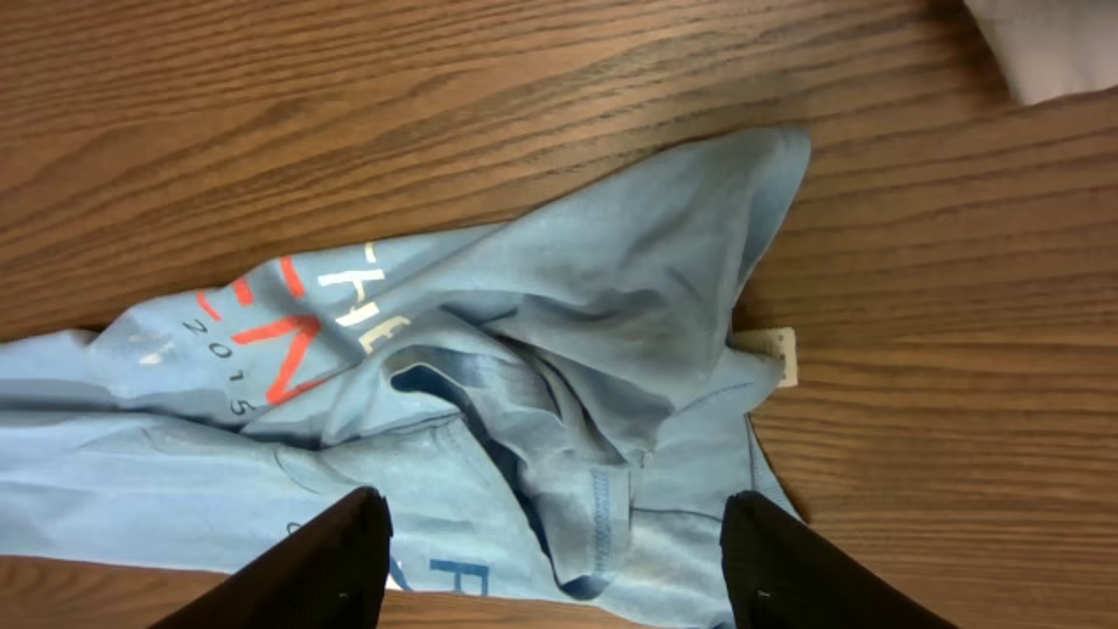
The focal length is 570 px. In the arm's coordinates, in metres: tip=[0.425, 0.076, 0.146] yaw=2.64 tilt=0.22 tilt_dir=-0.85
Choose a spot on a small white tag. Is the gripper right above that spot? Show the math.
Small white tag: at (771, 341)
Where the gripper would land: (628, 284)
Gap right in the image ≈ 0.058 m
Gap up in the image ≈ -0.025 m
Image right, in the arm's axes = (cos(yaw), sin(yaw)) = (cos(2.64), sin(2.64)) = (-0.877, 0.481)
Image up, in the arm's axes = (-sin(yaw), cos(yaw)) = (-0.481, -0.877)
Move = gap right × image right + gap up × image up = 0.058 × (-0.877, 0.481) + (-0.025) × (-0.481, -0.877) = (-0.039, 0.050) m
New position = tip + move = (0.425, 0.076) + (-0.039, 0.050) = (0.386, 0.126) m
Distance to move = √((-0.039)² + 0.050²) = 0.063 m
Lined up (within 0.02 m)? 0.063 ≥ 0.02, so no
